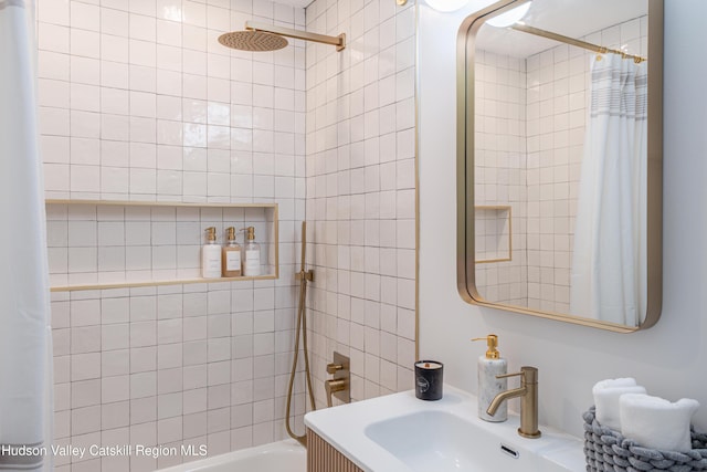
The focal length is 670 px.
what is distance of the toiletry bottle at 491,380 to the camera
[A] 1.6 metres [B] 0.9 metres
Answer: A
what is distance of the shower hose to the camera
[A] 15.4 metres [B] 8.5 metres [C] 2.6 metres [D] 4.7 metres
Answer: C
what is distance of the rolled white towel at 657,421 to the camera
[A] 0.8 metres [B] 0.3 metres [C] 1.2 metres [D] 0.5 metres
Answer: C
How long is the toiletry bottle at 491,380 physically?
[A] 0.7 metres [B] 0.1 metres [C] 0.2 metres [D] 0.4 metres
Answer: C
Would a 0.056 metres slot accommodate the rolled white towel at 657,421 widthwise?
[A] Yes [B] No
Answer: B
